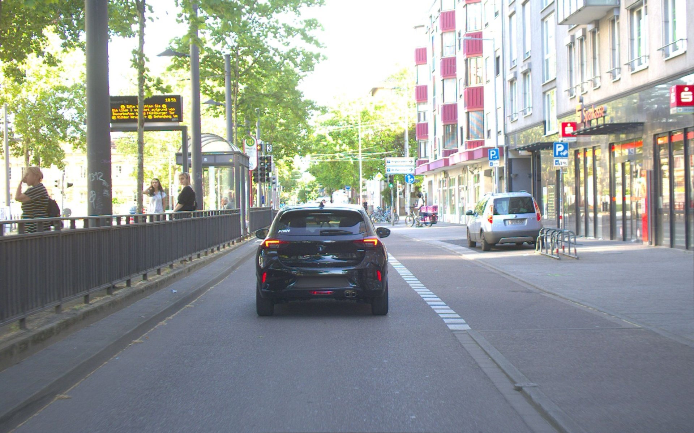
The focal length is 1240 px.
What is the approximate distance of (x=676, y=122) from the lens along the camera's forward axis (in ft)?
104

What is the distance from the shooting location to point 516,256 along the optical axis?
33.1 meters

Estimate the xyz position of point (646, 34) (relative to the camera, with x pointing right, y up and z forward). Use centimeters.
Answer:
(846, 495, 3470)

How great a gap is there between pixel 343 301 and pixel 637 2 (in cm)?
2301

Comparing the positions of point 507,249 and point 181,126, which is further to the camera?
point 507,249

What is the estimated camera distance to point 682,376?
10.6 m

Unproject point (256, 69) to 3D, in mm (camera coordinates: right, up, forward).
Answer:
(-3209, 5135, 44935)

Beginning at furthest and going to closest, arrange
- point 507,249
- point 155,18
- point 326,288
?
point 507,249, point 155,18, point 326,288

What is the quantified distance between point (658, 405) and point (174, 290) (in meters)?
10.7

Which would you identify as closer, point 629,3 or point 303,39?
point 629,3

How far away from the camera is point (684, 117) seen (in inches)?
1153

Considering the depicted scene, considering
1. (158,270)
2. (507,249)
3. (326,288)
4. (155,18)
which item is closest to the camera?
(326,288)

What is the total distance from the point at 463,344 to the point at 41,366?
4931 mm

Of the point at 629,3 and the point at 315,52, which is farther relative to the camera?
the point at 315,52

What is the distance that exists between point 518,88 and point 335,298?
4241 cm

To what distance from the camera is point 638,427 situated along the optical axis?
825 cm

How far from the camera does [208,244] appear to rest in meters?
24.8

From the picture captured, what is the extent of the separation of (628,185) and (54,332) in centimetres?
2866

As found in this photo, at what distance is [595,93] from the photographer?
4103 cm

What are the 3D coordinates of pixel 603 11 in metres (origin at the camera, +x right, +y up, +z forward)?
(7.48, 5.77, 35.82)

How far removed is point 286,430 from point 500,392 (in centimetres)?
239

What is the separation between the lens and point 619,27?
122ft

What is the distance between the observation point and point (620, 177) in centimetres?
3764
